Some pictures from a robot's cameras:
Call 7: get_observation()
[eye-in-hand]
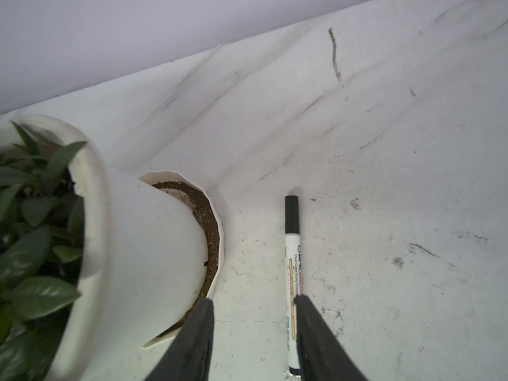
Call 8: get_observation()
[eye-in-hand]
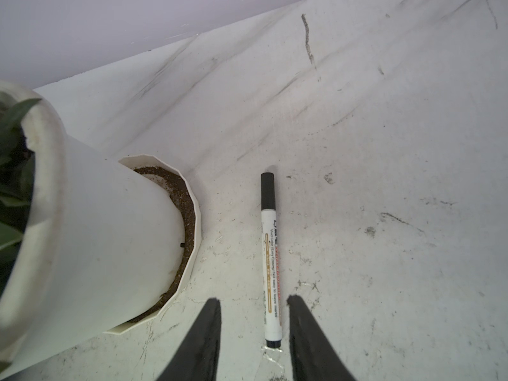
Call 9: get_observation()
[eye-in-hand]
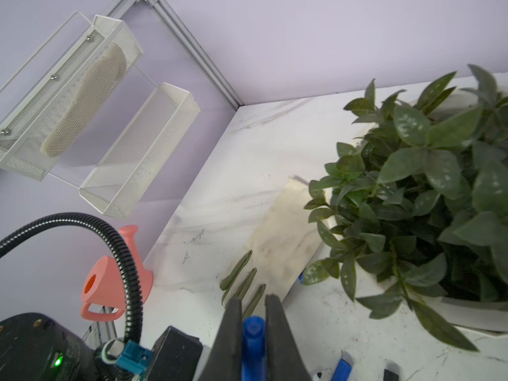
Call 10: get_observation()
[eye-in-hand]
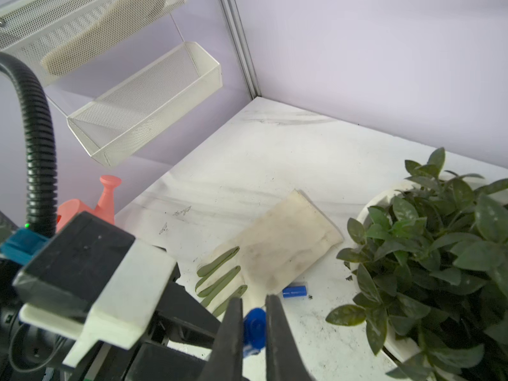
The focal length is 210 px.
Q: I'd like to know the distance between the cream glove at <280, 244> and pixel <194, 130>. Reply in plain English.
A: I get 46.5 cm.
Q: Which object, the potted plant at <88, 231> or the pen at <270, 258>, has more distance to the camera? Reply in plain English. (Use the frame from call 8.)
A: The pen, by depth.
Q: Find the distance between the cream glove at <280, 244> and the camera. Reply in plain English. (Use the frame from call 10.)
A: Its depth is about 36.6 cm.
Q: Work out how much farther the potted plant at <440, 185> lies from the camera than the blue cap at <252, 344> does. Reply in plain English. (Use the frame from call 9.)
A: Close to 2.9 cm.
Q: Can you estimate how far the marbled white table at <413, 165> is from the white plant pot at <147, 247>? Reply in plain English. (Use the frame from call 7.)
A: ~22.6 cm
